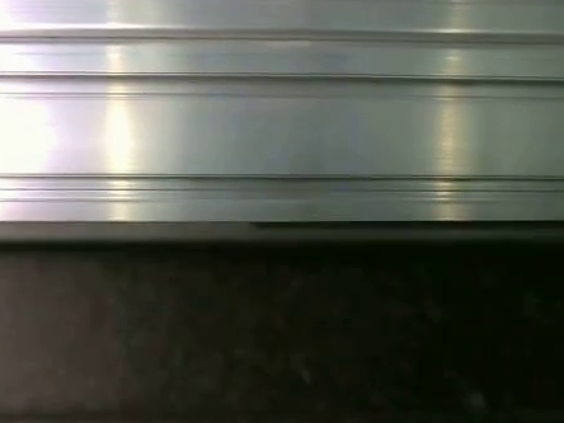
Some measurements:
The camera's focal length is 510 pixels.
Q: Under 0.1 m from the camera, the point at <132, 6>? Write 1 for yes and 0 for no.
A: 0
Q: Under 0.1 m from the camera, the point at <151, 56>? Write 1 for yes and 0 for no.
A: 0
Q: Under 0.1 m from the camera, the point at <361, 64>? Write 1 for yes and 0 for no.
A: 0
